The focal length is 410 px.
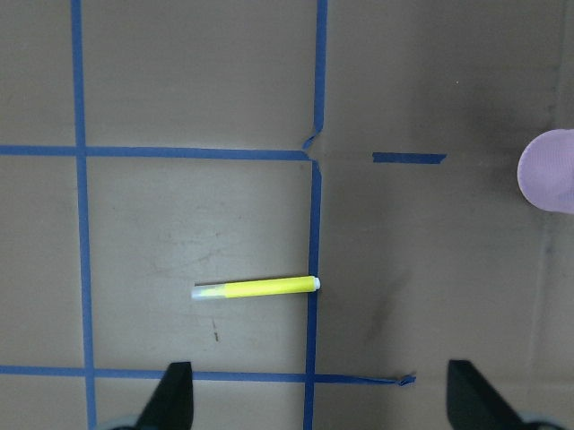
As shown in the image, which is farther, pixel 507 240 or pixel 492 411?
pixel 507 240

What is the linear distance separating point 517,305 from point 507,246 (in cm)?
6.5

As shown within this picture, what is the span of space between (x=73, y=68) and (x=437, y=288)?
43.1 cm

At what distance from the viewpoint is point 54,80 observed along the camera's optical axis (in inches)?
16.16

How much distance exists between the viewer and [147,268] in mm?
434

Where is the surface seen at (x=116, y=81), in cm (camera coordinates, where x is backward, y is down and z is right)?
(-41.0, -13.3, -17.3)

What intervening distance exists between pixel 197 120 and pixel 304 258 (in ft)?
0.58

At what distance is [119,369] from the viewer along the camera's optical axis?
1.472 ft

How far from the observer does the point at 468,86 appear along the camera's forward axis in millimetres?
409

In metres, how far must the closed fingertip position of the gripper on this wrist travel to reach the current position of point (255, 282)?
0.27

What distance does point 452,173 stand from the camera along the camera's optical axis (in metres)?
0.42

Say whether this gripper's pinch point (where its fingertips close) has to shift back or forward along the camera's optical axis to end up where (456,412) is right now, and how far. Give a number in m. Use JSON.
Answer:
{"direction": "back", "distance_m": 0.024}

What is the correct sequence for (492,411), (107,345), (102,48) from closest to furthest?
(492,411) < (102,48) < (107,345)

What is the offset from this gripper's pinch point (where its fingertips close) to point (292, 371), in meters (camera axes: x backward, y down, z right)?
(-0.287, 0.111, -0.010)

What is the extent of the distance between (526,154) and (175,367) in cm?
40.0

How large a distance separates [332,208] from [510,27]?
247mm

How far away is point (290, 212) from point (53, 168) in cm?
24.5

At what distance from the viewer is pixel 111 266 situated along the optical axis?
1.424ft

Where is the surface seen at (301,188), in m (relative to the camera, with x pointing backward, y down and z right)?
(-0.423, -0.027, 0.011)

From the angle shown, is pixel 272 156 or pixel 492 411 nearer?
pixel 492 411

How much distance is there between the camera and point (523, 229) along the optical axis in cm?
42.7

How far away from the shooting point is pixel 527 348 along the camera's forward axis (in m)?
0.44

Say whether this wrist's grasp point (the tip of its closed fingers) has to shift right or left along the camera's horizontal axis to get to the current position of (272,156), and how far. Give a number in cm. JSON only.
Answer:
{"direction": "left", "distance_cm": 3.1}

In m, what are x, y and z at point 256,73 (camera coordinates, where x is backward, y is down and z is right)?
(-0.409, -0.140, -0.034)

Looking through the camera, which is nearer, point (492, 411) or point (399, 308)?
point (492, 411)

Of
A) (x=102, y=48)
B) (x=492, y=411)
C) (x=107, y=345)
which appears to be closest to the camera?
(x=492, y=411)

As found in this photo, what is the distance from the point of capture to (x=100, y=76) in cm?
41.0
